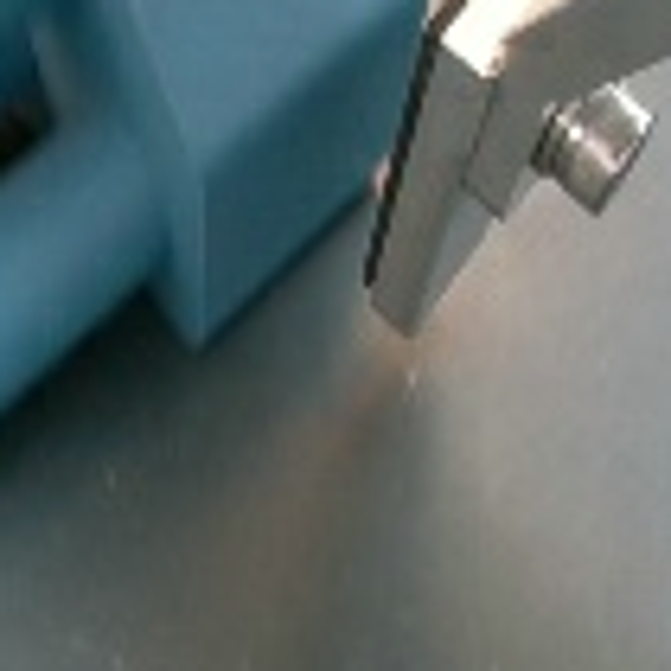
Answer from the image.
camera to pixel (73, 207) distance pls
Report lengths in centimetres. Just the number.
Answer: 12.3
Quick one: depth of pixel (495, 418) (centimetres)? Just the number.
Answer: 14.6
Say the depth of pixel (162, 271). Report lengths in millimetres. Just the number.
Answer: 136
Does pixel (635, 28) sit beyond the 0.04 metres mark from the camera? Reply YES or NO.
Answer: YES
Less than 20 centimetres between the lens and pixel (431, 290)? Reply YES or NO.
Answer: YES
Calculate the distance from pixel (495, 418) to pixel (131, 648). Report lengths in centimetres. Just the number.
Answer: 5.6
